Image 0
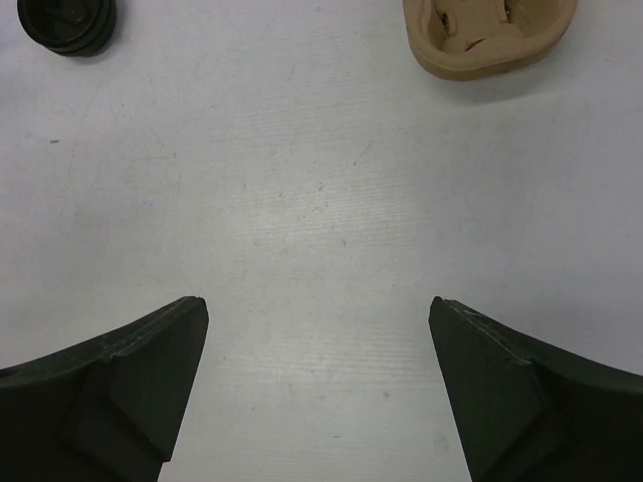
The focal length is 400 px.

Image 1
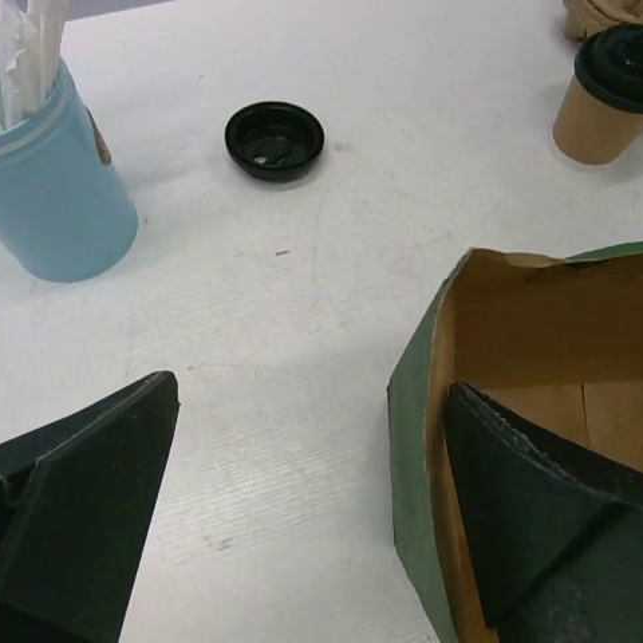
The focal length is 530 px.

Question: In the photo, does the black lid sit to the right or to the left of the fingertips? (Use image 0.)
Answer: left

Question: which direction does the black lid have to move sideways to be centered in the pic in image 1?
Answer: left

